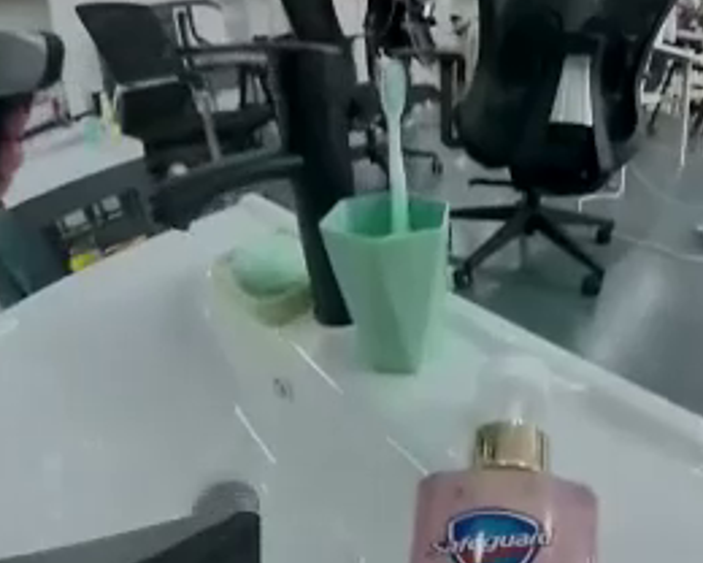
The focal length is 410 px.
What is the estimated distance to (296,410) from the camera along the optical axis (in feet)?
0.966

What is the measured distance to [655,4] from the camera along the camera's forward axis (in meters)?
0.679

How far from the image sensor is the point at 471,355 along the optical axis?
0.248 metres

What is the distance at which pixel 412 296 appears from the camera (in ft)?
0.704

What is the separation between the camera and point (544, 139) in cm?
88.9

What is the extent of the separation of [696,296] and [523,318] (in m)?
0.617

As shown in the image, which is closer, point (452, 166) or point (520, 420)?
point (520, 420)

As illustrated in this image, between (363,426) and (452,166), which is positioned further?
(452,166)

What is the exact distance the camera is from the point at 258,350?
0.325 meters

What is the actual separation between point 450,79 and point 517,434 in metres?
1.197

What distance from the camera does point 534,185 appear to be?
98.3 centimetres

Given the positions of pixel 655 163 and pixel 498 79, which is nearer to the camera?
pixel 498 79

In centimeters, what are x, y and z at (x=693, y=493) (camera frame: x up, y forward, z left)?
(-10.2, 13.2, -15.5)

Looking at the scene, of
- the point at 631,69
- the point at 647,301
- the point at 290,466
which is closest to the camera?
the point at 290,466

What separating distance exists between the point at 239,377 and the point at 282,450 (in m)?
0.066

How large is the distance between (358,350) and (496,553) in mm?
180

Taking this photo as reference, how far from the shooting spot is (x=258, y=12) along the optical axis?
3.646m

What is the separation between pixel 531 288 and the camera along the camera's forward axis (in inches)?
45.63

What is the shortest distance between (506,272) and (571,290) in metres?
0.222

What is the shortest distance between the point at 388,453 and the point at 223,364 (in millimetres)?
171

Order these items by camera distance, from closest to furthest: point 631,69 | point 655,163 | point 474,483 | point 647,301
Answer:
point 474,483 < point 631,69 < point 647,301 < point 655,163

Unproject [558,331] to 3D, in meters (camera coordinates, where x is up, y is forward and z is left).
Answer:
(-0.128, 0.978, -0.535)

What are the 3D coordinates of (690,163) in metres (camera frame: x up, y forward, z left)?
(0.941, 2.222, -2.315)
